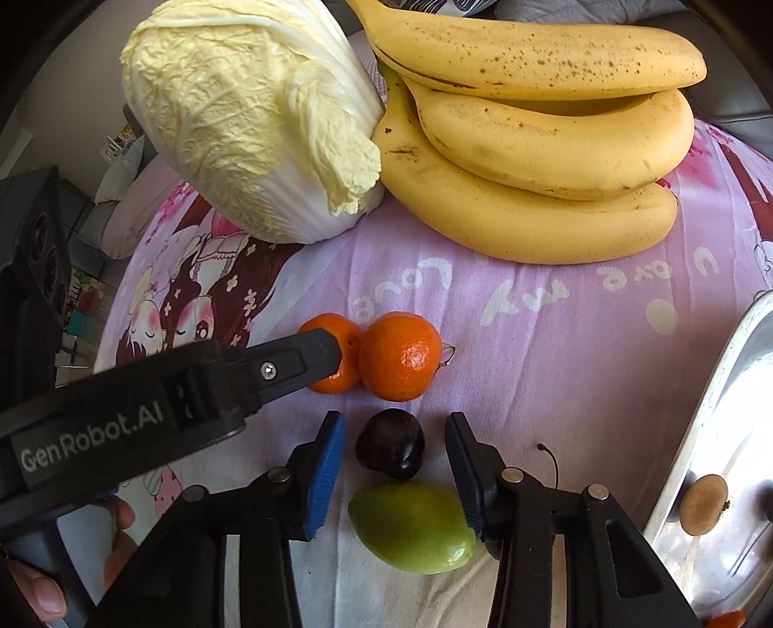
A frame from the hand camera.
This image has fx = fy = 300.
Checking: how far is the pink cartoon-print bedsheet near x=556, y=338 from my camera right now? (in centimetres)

11.6cm.

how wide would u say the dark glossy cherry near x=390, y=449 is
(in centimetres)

2.7cm.

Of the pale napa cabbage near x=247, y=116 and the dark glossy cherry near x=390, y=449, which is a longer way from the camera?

The dark glossy cherry.

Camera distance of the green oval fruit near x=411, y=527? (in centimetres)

9.1cm.

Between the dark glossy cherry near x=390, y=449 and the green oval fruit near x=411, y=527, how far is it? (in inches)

1.2in.

